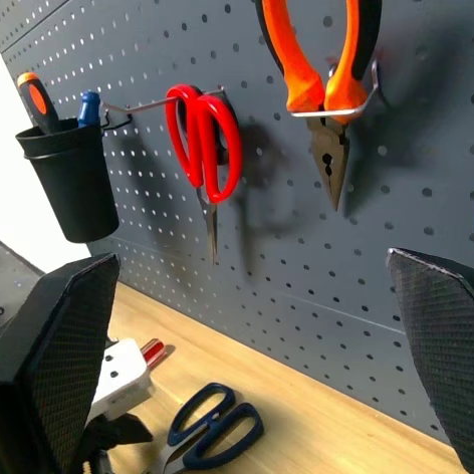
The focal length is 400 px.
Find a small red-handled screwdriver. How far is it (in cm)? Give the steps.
Pixel: (34, 94)
Opposite edges: (23, 73), (54, 132)
Size in pixels = sqrt((54 - 23)**2 + (132 - 73)**2) = 67 px
True size ~ 5.9 cm
Depth = focal length * true size / size in pixels = 400 * 5.9 / 67 = 35.2 cm
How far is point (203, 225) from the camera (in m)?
0.405
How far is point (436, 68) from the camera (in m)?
0.186
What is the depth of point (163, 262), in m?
0.523
